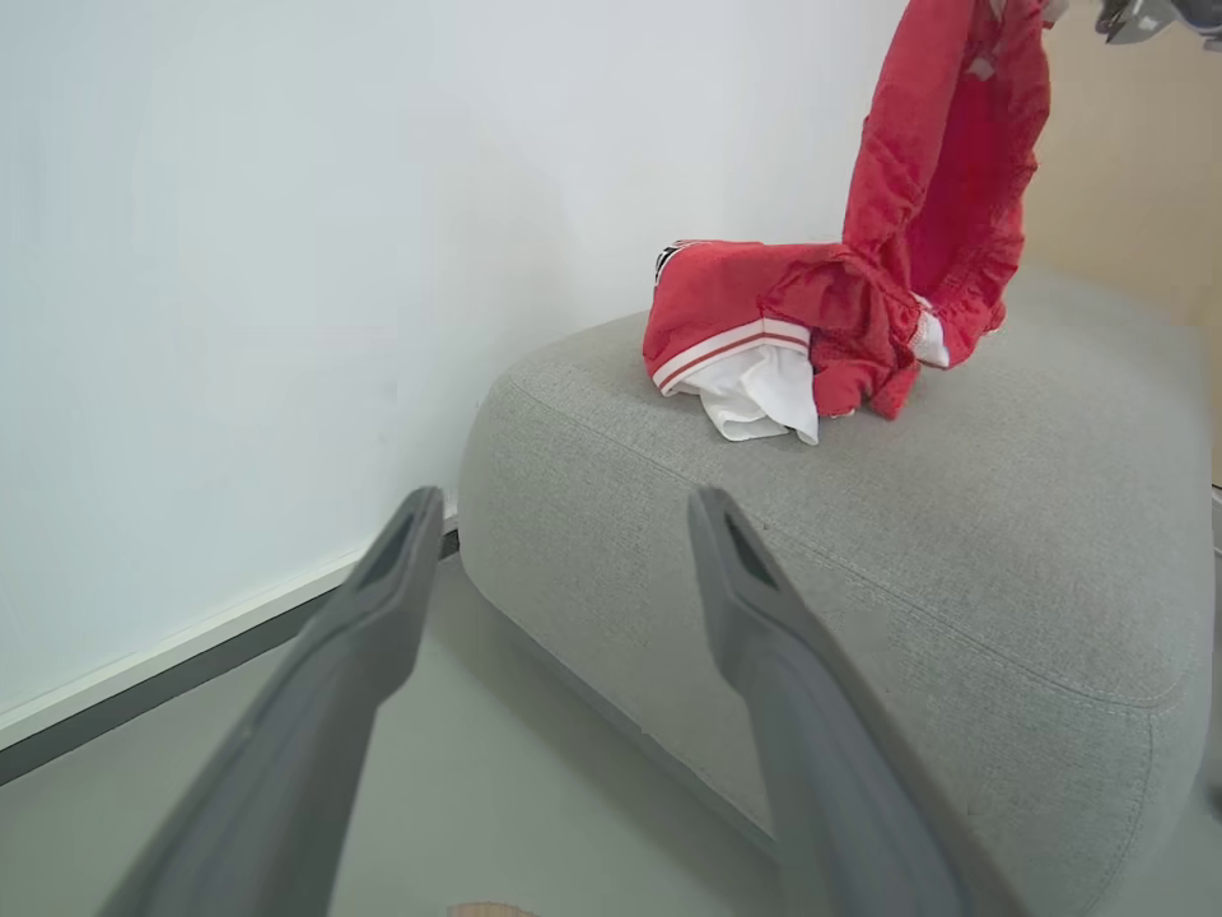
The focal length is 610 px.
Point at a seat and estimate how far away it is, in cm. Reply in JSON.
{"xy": [956, 536], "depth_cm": 37.1}
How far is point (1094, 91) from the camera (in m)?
1.136
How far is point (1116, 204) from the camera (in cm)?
117.7
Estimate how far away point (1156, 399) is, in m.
0.568
